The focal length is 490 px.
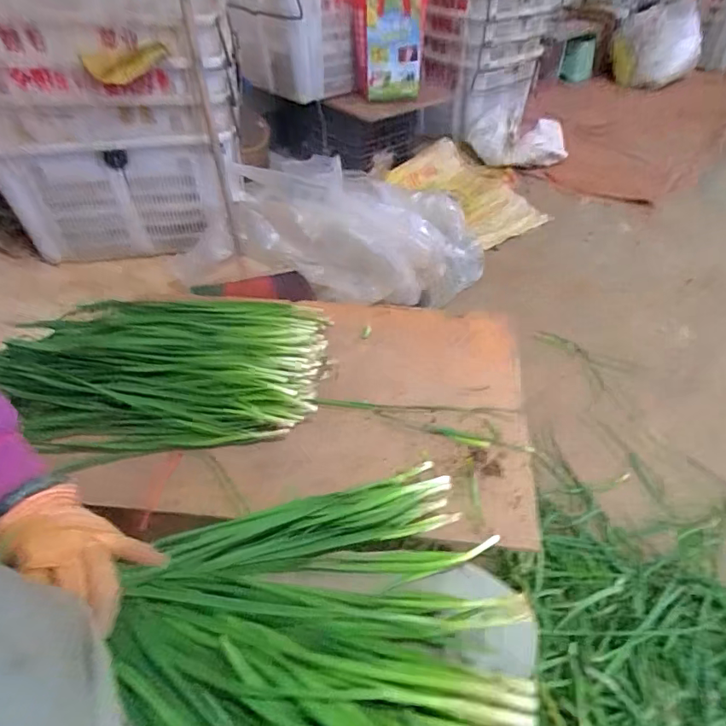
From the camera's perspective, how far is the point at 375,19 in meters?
1.405

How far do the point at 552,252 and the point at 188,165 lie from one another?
3.631 ft

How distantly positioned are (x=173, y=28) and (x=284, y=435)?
3.251 ft

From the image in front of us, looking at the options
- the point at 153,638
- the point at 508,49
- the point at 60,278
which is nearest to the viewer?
the point at 153,638

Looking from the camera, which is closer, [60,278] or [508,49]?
[60,278]

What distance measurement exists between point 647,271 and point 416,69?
0.970m

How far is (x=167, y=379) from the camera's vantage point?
0.621 m

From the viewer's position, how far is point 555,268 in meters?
1.544

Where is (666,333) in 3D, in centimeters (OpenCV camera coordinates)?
(78.4, -7.6, 122.7)

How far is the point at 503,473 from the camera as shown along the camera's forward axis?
21.95 inches

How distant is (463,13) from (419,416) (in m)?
1.660

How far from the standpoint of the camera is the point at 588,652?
0.664 m

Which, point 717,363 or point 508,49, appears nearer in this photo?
point 717,363

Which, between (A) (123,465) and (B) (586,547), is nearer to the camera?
(A) (123,465)

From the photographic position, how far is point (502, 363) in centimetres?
69.1

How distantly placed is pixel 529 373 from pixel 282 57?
1224mm

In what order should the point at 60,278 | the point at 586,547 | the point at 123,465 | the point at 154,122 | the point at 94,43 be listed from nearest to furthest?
the point at 123,465
the point at 586,547
the point at 94,43
the point at 154,122
the point at 60,278

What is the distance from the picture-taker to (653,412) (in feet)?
3.514

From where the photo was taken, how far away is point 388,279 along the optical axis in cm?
123.0

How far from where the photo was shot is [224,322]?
0.694 m

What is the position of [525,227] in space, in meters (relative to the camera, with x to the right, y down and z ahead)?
(0.541, -0.450, 1.619)

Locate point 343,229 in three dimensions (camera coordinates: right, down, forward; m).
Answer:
(-0.045, -0.319, 1.197)

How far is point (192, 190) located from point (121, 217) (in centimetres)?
20.6
